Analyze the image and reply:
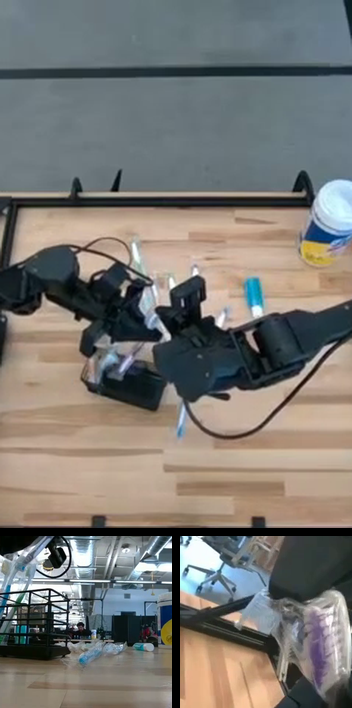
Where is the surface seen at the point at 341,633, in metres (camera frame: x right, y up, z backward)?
(0.025, -0.004, -0.081)

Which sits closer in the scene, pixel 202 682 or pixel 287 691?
pixel 202 682

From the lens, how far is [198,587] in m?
2.90

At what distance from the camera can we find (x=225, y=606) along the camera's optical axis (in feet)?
2.03

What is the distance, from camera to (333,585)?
0.296 feet

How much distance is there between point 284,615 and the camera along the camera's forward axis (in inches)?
3.25

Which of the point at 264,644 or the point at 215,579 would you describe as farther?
the point at 215,579

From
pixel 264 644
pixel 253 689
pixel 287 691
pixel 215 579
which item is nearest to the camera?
pixel 253 689

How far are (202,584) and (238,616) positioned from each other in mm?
2339

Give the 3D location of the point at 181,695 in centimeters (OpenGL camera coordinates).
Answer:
(-13.8, -12.2, -44.1)

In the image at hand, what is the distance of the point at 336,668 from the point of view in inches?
3.10

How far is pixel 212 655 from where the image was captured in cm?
57.8

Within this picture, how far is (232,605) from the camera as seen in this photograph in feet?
2.02

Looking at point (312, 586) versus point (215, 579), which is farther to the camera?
point (215, 579)

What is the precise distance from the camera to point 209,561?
3.58m

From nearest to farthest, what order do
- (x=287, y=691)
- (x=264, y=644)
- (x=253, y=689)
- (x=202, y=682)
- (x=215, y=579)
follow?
(x=202, y=682)
(x=253, y=689)
(x=287, y=691)
(x=264, y=644)
(x=215, y=579)

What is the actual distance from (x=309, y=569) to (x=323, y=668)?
0.03 m

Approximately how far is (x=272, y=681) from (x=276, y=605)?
553 millimetres

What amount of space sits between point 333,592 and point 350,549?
1.8 cm

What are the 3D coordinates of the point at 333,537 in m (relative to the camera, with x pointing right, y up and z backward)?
(0.025, 0.031, -0.090)

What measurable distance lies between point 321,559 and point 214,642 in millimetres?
564

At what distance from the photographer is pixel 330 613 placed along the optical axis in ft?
0.27

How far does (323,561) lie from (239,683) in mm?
491
